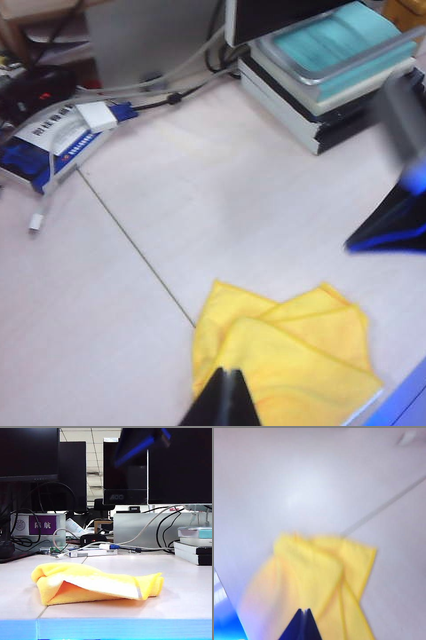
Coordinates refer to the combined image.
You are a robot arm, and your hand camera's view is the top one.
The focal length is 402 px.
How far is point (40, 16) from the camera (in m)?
0.573
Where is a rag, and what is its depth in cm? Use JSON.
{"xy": [282, 360], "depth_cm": 46.2}
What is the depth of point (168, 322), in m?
0.480
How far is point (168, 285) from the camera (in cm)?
50.6
